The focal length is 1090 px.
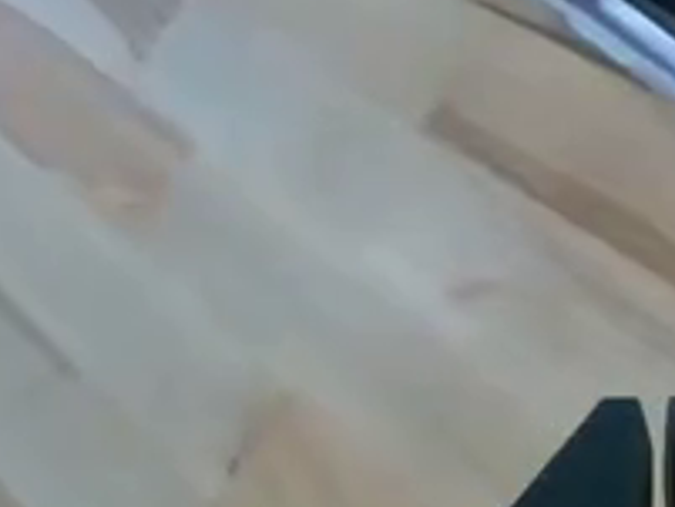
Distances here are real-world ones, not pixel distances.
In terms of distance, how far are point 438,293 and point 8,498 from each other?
174 millimetres

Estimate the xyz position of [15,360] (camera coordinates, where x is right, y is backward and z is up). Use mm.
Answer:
(-110, -420, -38)

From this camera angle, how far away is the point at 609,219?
0.975ft

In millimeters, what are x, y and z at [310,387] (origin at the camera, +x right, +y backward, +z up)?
(-6, -339, -41)

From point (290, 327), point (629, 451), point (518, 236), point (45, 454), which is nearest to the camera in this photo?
point (629, 451)

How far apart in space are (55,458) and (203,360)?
6.6 cm

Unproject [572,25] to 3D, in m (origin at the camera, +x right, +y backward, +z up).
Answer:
(0.071, -0.324, 0.069)

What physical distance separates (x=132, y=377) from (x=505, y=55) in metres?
0.163

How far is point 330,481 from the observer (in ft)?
1.066

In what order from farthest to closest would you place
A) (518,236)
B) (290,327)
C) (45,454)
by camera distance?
(45,454) > (290,327) > (518,236)

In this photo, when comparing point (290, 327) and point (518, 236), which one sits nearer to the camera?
point (518, 236)

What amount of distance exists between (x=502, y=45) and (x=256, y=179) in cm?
9.5

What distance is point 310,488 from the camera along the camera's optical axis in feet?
1.076

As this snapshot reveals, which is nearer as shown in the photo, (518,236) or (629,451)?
(629,451)

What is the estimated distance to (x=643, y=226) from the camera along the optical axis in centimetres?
29.0

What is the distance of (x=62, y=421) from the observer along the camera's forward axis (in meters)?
0.397

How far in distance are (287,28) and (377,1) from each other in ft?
0.121

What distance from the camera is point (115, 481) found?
374 mm

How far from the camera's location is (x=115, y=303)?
1.310 feet

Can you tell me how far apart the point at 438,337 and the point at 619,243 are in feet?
0.198

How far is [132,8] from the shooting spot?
0.445 metres

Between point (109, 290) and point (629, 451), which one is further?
point (109, 290)

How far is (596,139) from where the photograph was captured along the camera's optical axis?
308 millimetres
